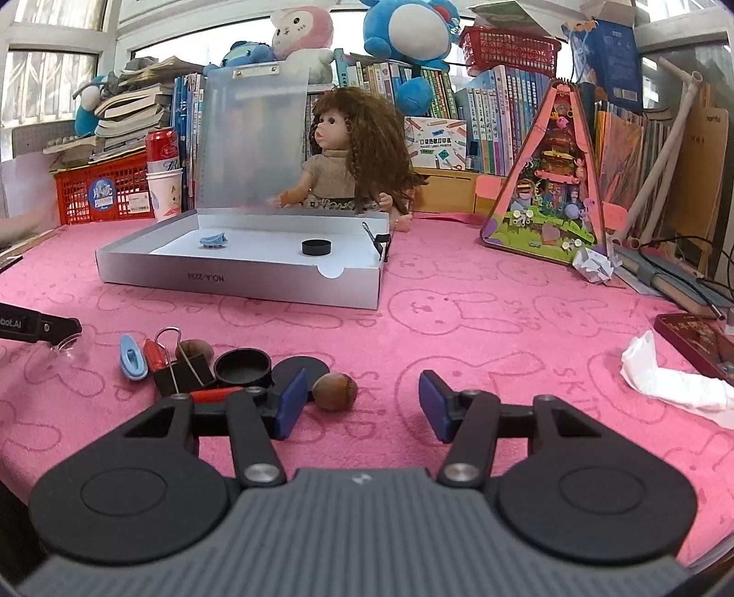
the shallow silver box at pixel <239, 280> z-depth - 27.2 centimeters.
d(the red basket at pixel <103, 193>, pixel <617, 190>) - 111.7 centimeters.
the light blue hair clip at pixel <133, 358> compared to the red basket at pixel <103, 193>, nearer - The light blue hair clip.
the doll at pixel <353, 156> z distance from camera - 49.8 centimeters.
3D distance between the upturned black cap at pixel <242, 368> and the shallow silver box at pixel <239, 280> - 10.6 centimeters.
